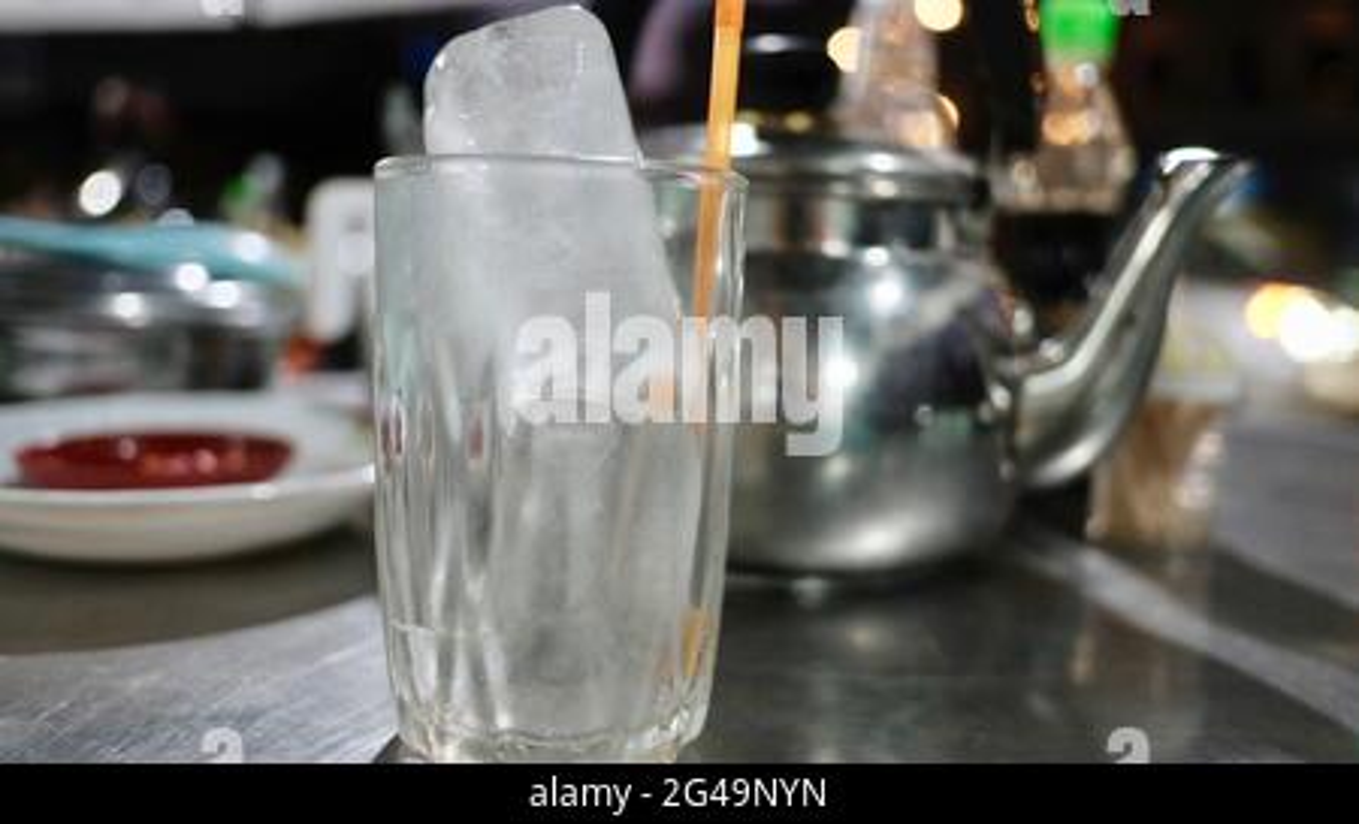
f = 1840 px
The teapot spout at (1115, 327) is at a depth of 52.0 centimeters.
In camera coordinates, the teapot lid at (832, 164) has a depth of 50.0 centimeters.
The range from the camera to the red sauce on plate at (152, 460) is 55.4 centimeters.
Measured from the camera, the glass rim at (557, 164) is 38.1 centimeters away.
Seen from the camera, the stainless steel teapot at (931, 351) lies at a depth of 50.7 centimeters.
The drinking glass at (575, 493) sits 39.3 centimeters from the camera.
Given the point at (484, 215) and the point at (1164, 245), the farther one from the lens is the point at (1164, 245).
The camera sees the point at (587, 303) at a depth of 38.8 centimeters.
